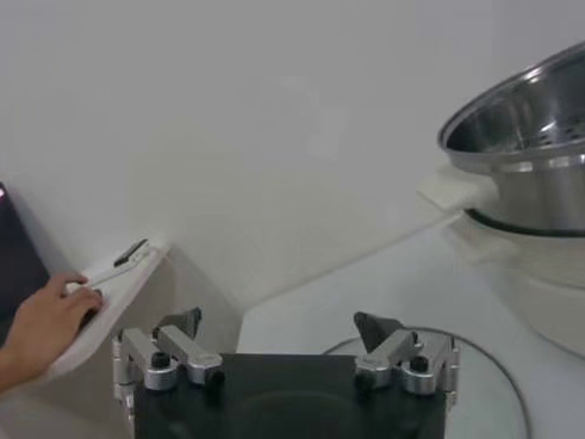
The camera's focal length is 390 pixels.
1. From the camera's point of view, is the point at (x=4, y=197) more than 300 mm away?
Yes
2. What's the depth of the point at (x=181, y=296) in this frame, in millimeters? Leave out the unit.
786
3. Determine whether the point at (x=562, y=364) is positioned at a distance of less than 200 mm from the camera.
No
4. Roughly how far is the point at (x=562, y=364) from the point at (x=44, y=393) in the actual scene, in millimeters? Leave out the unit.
980
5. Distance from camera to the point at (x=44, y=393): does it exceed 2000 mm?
No
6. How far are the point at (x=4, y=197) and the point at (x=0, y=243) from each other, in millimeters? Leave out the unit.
95
